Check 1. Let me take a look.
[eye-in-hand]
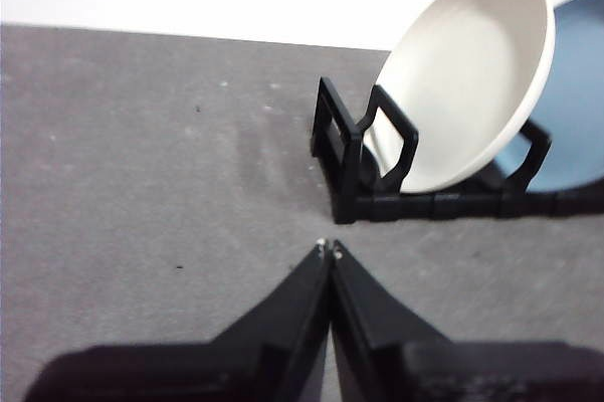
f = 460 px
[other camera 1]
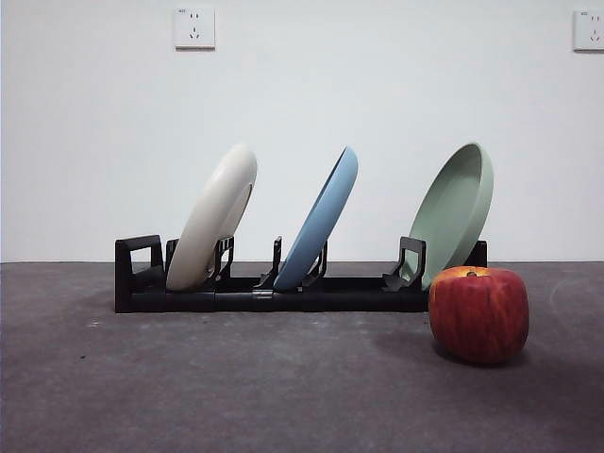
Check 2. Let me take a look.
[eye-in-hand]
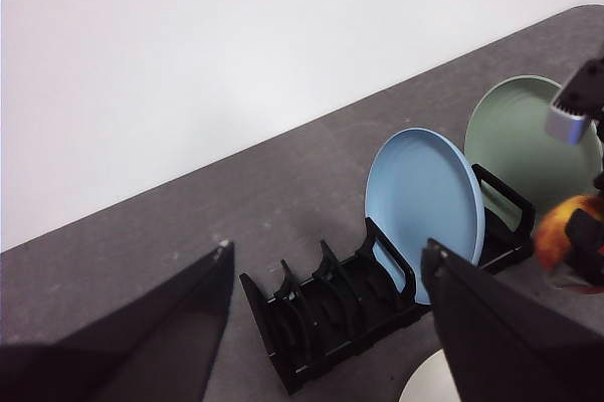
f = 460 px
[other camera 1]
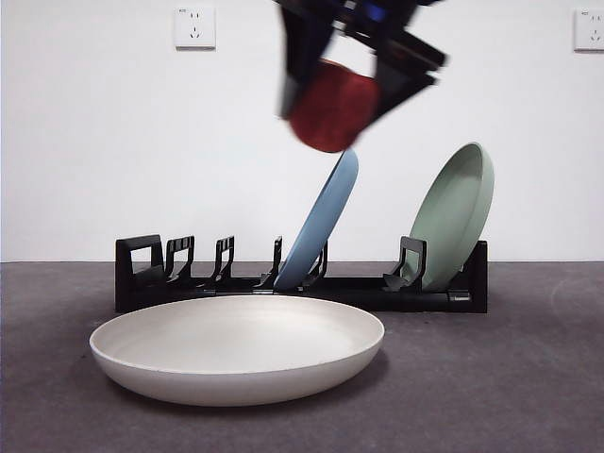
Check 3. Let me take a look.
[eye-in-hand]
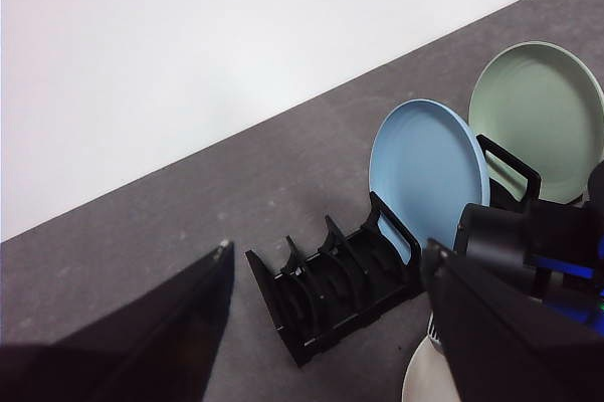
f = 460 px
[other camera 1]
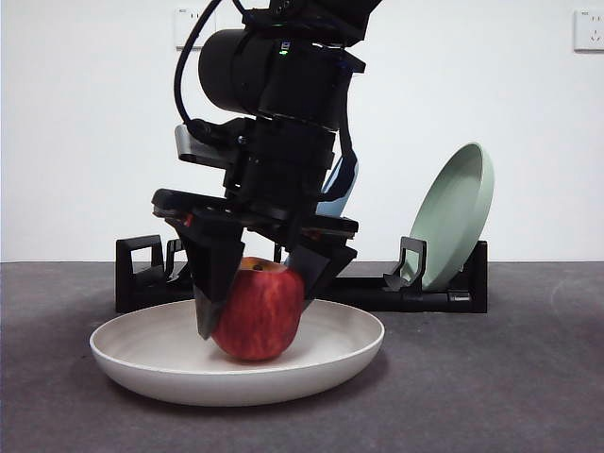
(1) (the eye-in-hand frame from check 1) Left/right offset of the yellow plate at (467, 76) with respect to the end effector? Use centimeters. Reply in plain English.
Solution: To be in line with the yellow plate at (467, 76), the fingertips should slide 12.1 cm right.
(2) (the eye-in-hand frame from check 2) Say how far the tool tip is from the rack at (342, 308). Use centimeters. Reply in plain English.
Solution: The Euclidean distance from the gripper fingertips to the rack at (342, 308) is 44.2 cm.
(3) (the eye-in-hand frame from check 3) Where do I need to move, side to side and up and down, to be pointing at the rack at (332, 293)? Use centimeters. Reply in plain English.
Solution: For a straight-on approach to the rack at (332, 293), shift the end effector 0.3 cm right and 26.9 cm down.
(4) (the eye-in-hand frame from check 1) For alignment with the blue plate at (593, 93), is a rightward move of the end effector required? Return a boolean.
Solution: true
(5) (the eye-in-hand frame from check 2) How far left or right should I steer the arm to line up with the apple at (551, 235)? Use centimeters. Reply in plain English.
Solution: The left-right offset of the apple at (551, 235) with respect to the end effector is 15.6 cm right.
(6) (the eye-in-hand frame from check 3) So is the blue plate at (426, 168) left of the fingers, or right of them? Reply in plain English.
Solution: Aligning the TCP with the blue plate at (426, 168) requires a shift to the right.
